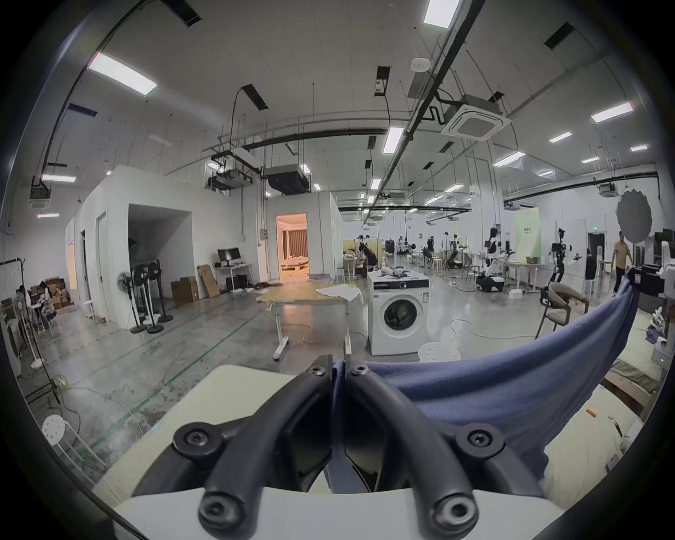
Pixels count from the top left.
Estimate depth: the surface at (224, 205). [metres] 5.58 meters.
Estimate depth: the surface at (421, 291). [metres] 1.90 meters.
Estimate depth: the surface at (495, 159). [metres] 5.18 meters.
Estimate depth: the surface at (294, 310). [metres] 3.80 meters.
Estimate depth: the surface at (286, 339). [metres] 2.35 meters.
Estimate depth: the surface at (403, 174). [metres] 8.16 meters.
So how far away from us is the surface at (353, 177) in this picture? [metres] 8.58 meters.
